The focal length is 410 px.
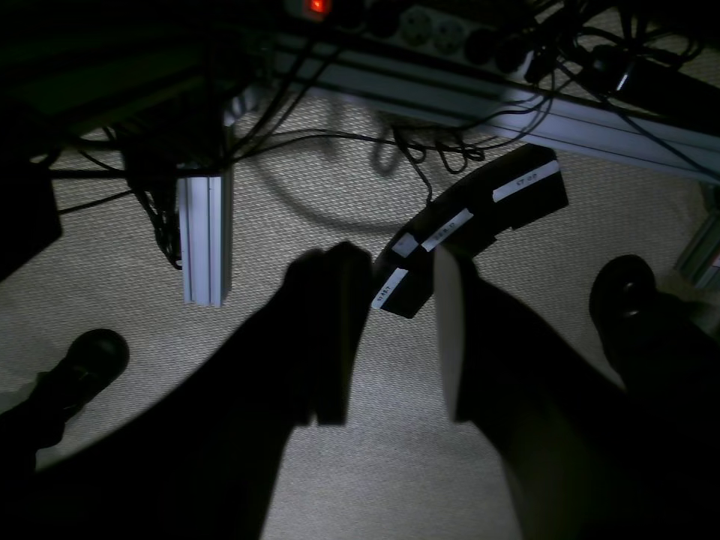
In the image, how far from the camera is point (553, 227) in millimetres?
700

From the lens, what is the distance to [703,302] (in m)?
0.776

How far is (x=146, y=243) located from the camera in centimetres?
72.5

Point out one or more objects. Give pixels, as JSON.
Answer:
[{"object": "frame leg", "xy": [205, 236]}]

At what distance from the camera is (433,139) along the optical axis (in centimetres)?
62.8

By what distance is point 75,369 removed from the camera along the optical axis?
0.784 m
